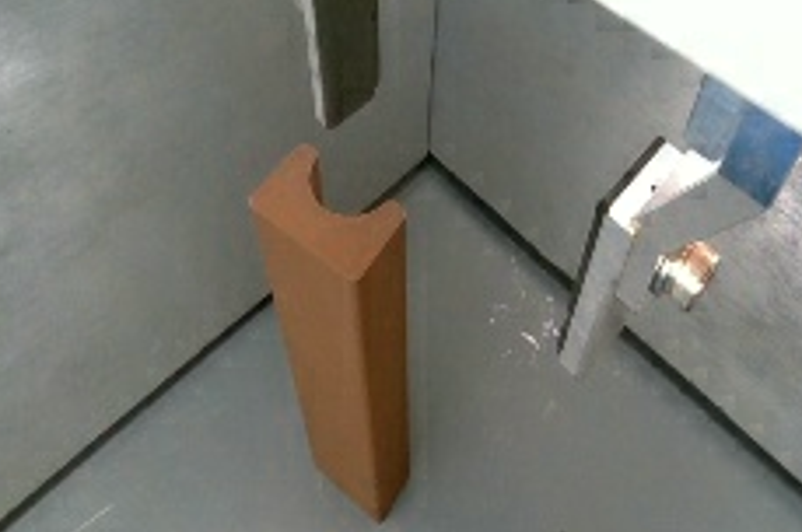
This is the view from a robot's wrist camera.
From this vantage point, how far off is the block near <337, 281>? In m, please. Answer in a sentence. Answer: It's about 0.174 m away.
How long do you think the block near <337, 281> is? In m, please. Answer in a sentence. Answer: I'd say 0.148 m.
